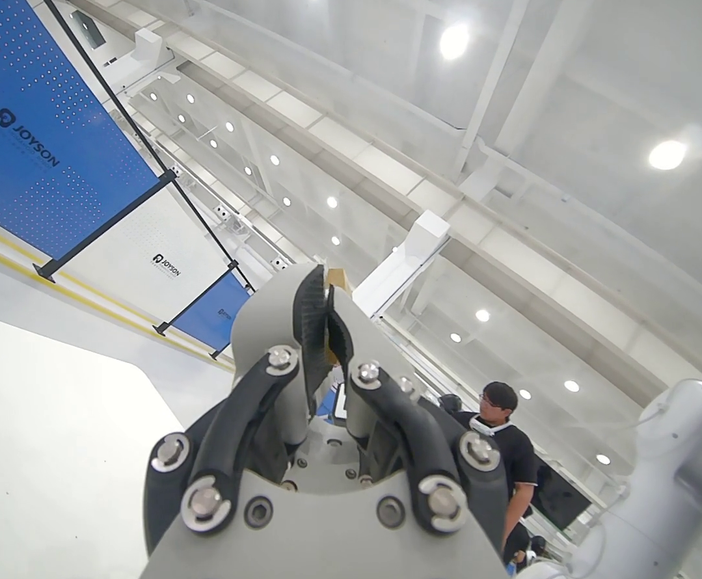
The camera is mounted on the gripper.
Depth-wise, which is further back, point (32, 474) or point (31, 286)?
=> Point (31, 286), I'd say.
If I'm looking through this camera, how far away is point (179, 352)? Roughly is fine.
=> It's about 3.2 m away.
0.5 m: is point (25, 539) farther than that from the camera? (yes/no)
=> No
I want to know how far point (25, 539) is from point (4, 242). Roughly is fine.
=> It comes to 2.4 m.
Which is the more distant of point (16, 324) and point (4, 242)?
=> Point (4, 242) is further away.
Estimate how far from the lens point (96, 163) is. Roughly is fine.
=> It's about 1.8 m away.
